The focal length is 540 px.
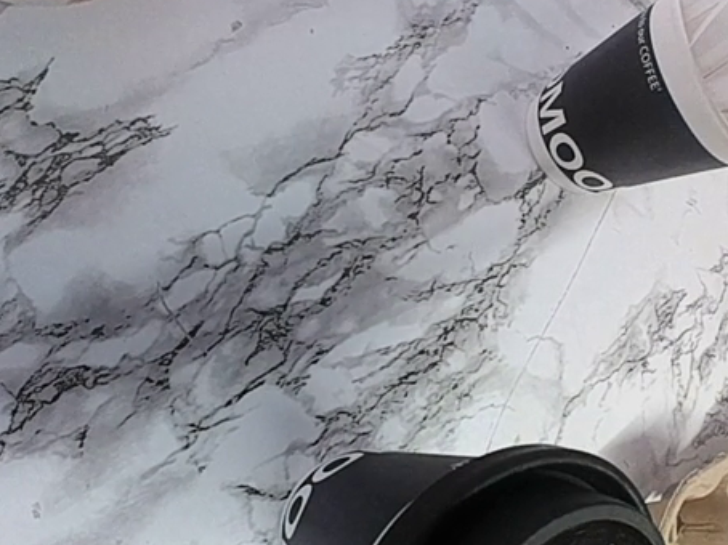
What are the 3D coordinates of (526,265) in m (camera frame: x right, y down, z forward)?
(0.078, -0.004, 0.251)

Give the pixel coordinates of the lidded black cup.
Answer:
(390, 518)

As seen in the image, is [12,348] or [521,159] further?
[521,159]

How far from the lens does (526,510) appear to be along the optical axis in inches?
3.64

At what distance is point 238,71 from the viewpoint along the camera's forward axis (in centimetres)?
20.8

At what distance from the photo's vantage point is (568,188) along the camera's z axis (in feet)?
0.884

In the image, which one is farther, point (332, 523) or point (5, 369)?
point (5, 369)

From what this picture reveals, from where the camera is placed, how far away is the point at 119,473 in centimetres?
16.7

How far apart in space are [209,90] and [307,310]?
95mm

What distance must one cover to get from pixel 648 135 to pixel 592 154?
0.035 m

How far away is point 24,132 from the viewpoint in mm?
171

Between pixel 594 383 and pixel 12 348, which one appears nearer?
pixel 12 348

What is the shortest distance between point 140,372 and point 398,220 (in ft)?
0.391

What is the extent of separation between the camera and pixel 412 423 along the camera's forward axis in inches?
8.41

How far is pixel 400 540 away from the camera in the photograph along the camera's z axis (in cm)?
9.1

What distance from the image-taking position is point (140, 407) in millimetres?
174

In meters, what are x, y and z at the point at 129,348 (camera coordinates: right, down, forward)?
(-0.082, 0.025, 0.176)

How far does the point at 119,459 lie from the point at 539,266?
0.203 m
